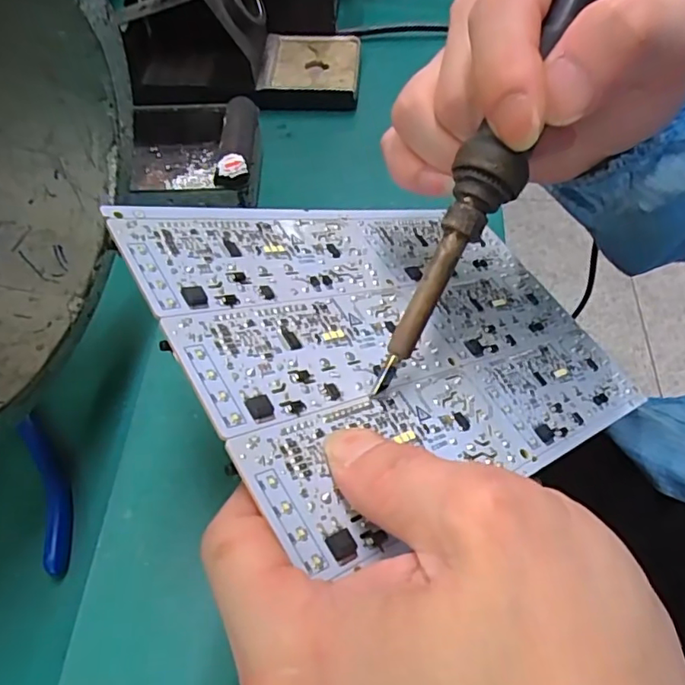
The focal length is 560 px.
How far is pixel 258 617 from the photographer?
0.350ft

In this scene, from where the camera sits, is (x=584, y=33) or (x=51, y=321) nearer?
(x=584, y=33)

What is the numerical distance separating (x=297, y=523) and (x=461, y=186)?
10.8 cm

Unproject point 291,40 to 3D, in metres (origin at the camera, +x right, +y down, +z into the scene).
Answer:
(-0.038, -0.223, 0.411)

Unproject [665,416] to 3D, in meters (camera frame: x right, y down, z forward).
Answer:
(0.238, 0.055, 0.409)

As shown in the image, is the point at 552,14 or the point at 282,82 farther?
the point at 282,82

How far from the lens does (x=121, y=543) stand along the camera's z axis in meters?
0.22

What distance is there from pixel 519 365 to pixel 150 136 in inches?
10.93

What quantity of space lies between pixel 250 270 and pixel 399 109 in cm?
7.6

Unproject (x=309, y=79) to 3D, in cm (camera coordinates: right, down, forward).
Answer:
(-2.3, -18.4, 39.0)

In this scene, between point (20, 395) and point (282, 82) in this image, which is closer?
point (20, 395)

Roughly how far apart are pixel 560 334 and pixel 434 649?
0.655 feet

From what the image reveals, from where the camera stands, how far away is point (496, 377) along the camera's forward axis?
0.718ft

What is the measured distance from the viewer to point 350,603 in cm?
10.4

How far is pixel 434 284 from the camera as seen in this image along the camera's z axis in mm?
173

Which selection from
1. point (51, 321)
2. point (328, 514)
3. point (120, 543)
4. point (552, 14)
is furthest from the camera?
point (51, 321)

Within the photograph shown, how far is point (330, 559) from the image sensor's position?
133mm

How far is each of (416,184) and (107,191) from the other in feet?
0.47

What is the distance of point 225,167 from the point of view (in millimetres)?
300

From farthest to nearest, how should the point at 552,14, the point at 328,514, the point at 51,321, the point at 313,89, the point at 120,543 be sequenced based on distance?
the point at 313,89 → the point at 51,321 → the point at 120,543 → the point at 552,14 → the point at 328,514

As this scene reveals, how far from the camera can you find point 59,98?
0.733ft

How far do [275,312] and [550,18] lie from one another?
0.398 ft

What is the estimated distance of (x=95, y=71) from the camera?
8.50 inches
